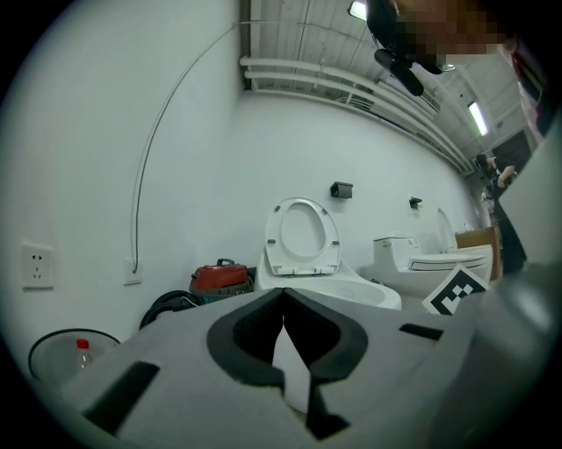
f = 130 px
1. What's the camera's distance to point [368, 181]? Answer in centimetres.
Its depth is about 119.2 centimetres.
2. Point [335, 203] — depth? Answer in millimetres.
The camera is 1096 millimetres from point [335, 203].
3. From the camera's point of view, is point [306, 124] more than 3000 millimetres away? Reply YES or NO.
NO
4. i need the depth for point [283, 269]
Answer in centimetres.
I'd say 53.9 centimetres.
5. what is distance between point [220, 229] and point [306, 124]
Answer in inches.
About 55.6 inches.
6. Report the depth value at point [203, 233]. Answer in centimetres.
Point [203, 233] sits about 88.9 centimetres away.
